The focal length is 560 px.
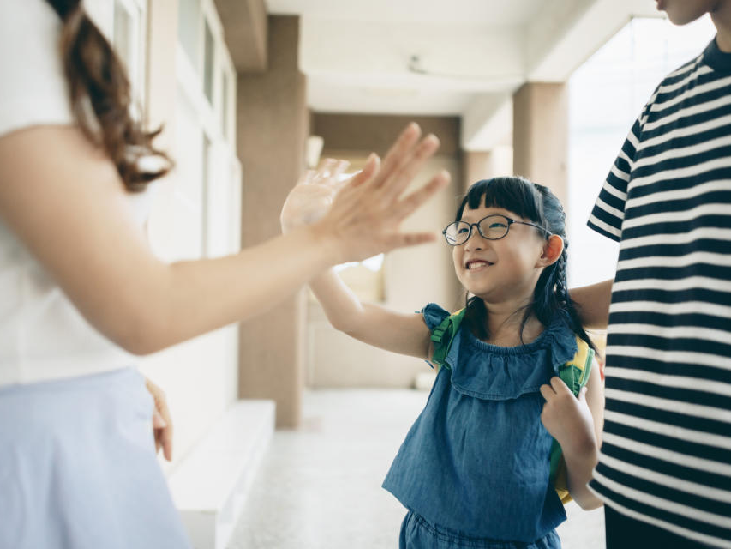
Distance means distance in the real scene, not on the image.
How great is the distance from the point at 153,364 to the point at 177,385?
51 centimetres

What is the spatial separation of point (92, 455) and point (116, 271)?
22 centimetres

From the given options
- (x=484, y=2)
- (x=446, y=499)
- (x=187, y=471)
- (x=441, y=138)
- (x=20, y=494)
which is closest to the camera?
(x=20, y=494)

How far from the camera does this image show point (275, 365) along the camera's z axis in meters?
4.63

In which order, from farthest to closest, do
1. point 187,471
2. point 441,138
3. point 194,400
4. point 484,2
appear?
point 441,138 → point 484,2 → point 194,400 → point 187,471

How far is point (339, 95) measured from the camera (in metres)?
6.16

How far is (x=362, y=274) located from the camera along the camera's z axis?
7.08 meters

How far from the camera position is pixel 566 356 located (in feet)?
3.40

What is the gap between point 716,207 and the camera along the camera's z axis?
693 mm

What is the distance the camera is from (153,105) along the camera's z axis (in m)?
2.07

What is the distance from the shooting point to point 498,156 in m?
7.00

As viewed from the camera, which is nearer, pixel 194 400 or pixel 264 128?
pixel 194 400

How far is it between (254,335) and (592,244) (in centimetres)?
367

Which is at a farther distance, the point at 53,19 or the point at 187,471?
the point at 187,471

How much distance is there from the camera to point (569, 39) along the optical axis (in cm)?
387

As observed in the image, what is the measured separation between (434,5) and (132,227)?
14.8ft

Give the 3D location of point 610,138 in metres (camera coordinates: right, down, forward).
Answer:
(2.96, -1.64, 6.73)

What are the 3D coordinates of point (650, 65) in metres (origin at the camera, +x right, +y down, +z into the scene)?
(2.59, -1.90, 5.07)

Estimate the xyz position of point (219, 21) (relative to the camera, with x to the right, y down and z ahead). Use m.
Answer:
(-0.98, -1.70, 3.79)

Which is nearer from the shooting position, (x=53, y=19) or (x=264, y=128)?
(x=53, y=19)

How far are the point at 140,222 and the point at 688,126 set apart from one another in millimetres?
724

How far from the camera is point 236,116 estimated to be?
456 cm

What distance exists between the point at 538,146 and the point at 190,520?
379 cm
